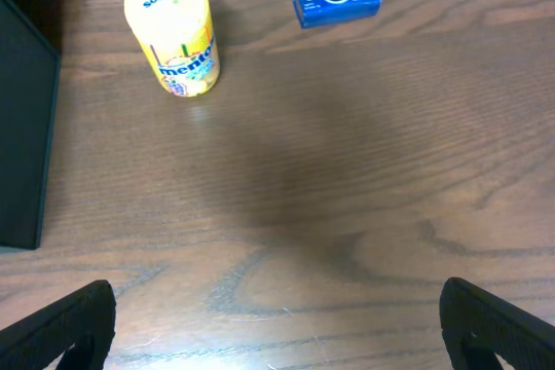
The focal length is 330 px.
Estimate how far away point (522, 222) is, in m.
0.274
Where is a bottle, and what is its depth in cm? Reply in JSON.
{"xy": [171, 26], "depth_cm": 21.8}
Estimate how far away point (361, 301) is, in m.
0.254
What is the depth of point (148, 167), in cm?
28.0
